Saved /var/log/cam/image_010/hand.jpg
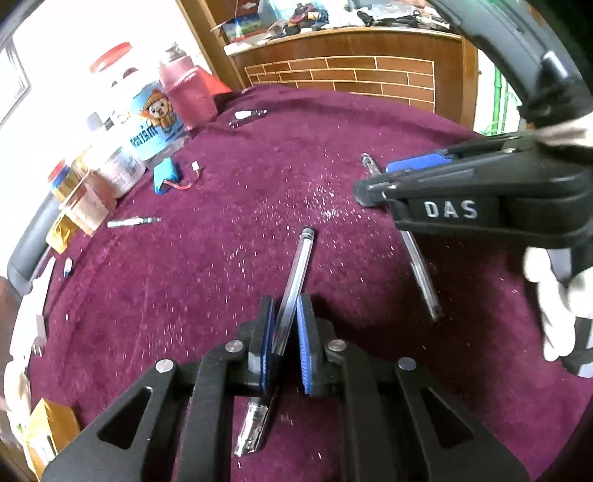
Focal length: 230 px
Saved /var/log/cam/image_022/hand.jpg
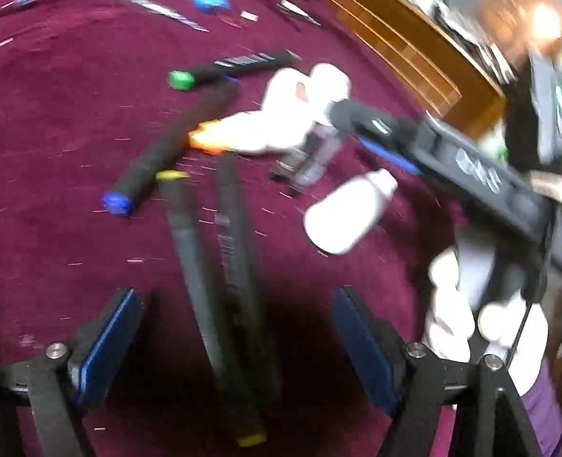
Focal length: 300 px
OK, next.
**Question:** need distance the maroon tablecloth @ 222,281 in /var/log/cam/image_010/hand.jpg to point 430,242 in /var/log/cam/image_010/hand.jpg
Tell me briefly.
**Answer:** Somewhere around 5.5 inches.

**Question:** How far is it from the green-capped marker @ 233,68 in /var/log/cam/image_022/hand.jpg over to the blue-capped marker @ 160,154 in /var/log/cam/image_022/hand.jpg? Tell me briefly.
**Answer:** About 4.8 inches apart.

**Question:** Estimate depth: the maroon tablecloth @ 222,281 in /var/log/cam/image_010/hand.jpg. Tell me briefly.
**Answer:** About 6.0 inches from the camera.

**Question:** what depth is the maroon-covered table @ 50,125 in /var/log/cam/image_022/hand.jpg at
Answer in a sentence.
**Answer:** The depth is 5.9 inches.

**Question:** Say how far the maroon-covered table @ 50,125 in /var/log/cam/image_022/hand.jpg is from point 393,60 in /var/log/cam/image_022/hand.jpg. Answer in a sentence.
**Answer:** It's about 38.7 inches.

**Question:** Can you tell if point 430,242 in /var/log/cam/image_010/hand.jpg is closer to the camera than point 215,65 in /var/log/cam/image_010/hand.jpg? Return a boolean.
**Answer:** true

